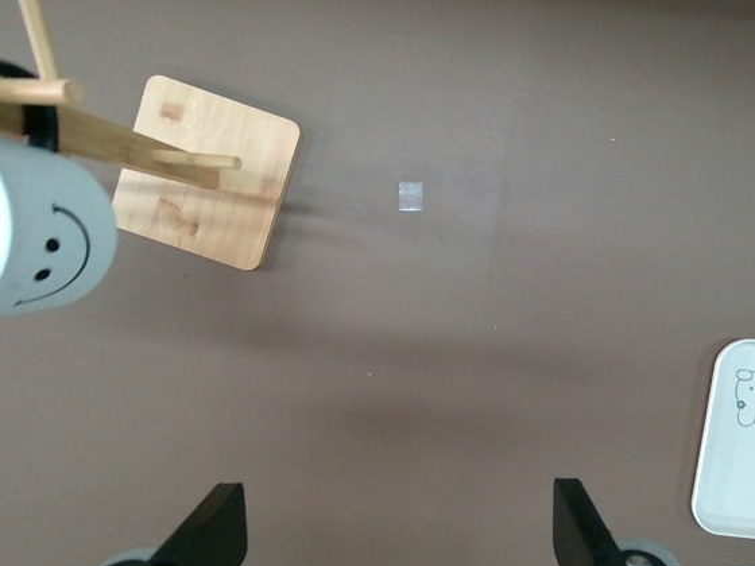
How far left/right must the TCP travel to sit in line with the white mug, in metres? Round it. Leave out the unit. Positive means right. -0.17
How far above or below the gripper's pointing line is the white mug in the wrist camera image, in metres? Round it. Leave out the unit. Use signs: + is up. 0.09
